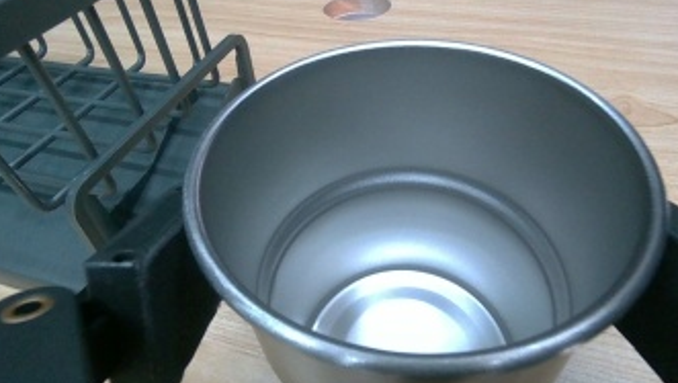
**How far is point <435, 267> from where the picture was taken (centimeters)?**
about 12.9 cm

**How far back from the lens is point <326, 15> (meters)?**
about 0.315 m

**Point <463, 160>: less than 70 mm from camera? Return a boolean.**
false

